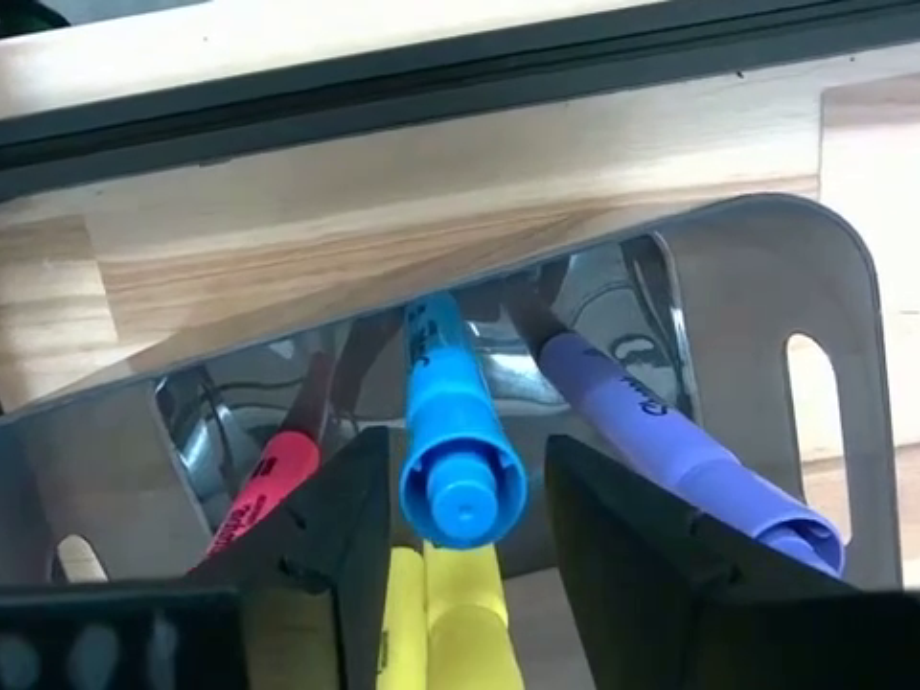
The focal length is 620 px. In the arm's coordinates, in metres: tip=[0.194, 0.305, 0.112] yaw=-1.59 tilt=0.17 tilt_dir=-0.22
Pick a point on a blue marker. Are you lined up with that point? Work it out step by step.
Blue marker: pixel (462, 489)
Going straight down, the gripper lands at: (476, 459)
Offset right in the picture ≈ -0.005 m
Offset up in the picture ≈ 0.006 m, after correcting for the viewing angle (in raw pixels, the point is below the landing spot)
Picture right, in the arm's axes = (cos(yaw), sin(yaw)) = (cos(-1.59), sin(-1.59)) = (-0.019, -1.000)
Picture up, in the arm's axes = (-sin(yaw), cos(yaw)) = (1.000, -0.019)
Move = offset right × picture right + offset up × picture up = -0.005 × (-0.019, -1.000) + 0.006 × (1.000, -0.019) = (0.006, 0.005) m
Goal = tip + move = (0.194, 0.305) + (0.006, 0.005) = (0.200, 0.310) m
Length of the move = √(0.006² + 0.005²) = 0.008 m
Lined up (within 0.02 m)? 0.008 < 0.02, so yes
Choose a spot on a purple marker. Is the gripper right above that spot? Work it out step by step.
Purple marker: pixel (671, 451)
Going straight down, the gripper lands at: (476, 459)
Offset right in the picture ≈ 0.039 m
Offset up in the picture ≈ -0.002 m
Picture right, in the arm's axes = (cos(yaw), sin(yaw)) = (cos(-1.59), sin(-1.59)) = (-0.019, -1.000)
Picture up, in the arm's axes = (-sin(yaw), cos(yaw)) = (1.000, -0.019)
Move = offset right × picture right + offset up × picture up = 0.039 × (-0.019, -1.000) + (-0.002) × (1.000, -0.019) = (-0.003, -0.039) m
Goal = tip + move = (0.194, 0.305) + (-0.003, -0.039) = (0.191, 0.266) m
Length of the move = √((-0.003)² + (-0.039)²) = 0.039 m
Lined up (within 0.02 m)? 0.039 ≥ 0.02, so no
